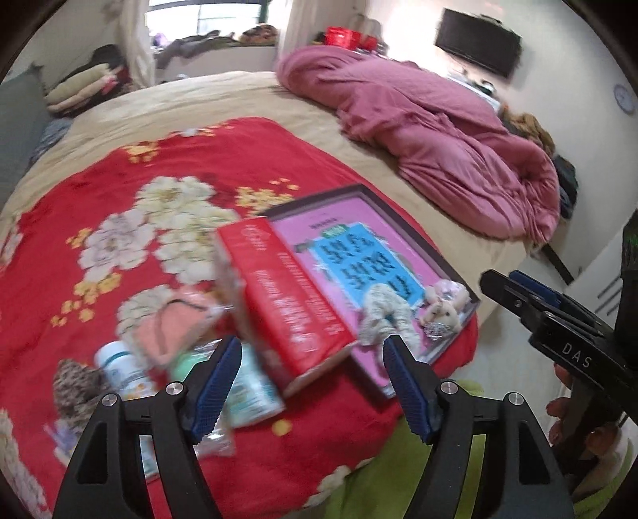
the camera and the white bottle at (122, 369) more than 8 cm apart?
yes
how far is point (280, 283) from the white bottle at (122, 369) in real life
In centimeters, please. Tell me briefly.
About 19.4 cm apart.
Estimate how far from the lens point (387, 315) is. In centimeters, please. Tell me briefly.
The camera is 29.5 cm from point (387, 315).
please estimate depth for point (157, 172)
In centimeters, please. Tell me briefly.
It's about 42.0 cm away.
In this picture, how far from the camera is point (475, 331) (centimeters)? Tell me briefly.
Approximately 34.2 cm.
